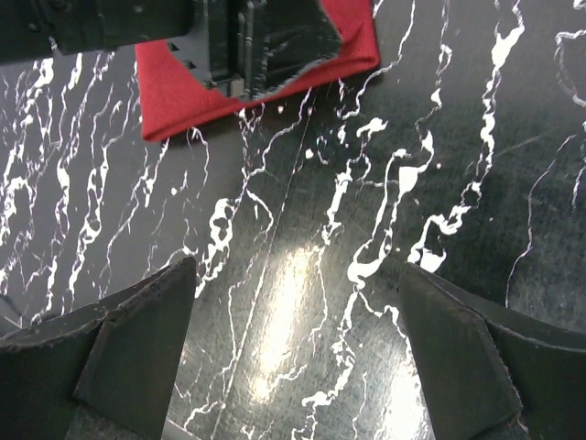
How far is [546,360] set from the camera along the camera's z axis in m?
0.061

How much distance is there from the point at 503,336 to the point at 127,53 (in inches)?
16.89

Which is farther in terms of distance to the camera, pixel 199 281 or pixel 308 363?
pixel 199 281

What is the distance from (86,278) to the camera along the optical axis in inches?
14.50

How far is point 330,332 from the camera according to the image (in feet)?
0.884

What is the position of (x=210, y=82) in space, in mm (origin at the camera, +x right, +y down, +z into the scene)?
(-41, -68, 171)

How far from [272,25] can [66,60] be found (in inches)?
14.24

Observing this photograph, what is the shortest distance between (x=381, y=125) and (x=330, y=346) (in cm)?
17.1

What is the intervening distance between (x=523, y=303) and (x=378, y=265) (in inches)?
3.71

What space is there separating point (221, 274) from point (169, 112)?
0.484 ft

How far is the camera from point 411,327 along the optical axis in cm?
13.3

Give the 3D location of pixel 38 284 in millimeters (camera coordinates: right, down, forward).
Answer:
(-286, 67, 394)

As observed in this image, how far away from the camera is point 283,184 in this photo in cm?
29.6

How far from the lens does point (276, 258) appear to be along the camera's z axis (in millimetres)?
292

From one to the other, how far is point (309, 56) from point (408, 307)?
0.152 m

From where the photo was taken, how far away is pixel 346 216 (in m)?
0.274

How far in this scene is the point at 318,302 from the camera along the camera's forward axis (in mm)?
275

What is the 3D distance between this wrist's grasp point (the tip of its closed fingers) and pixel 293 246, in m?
0.139

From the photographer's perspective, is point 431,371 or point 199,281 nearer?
point 431,371

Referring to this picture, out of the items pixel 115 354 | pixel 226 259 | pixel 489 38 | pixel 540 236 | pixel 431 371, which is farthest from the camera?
pixel 226 259

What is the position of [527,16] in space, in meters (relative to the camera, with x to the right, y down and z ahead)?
(0.157, -0.141, 0.241)

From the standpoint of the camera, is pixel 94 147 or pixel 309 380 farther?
pixel 94 147

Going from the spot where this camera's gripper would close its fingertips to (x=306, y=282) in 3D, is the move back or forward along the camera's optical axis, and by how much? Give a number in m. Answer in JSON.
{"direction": "forward", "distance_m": 0.132}

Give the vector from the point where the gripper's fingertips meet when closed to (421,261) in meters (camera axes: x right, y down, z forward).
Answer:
(0.089, 0.007, 0.102)

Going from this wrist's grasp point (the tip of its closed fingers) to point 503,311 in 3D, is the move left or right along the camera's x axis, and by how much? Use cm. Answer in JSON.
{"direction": "right", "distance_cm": 5.6}

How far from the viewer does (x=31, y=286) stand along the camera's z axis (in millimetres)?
398

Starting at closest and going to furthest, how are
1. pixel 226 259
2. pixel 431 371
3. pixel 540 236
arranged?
pixel 431 371 < pixel 540 236 < pixel 226 259
